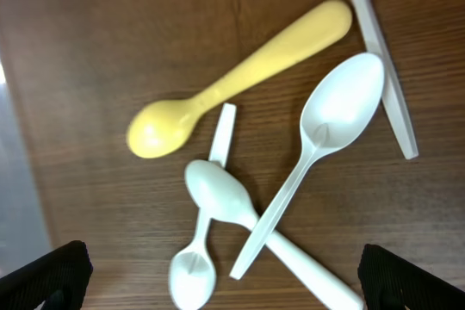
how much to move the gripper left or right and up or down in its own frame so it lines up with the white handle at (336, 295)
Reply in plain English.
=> It's 3.1in right and 3.9in down in the gripper's frame.
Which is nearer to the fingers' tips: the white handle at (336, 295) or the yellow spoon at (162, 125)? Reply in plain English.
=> The yellow spoon is nearest.
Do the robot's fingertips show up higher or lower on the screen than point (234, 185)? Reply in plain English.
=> In the 2D image, the robot's fingertips appear lower than point (234, 185).
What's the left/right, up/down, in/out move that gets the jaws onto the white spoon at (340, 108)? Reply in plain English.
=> Head 2.7in right, 1.1in up and 3.5in forward.
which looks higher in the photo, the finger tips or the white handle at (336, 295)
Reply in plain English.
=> The finger tips are higher in the photo.
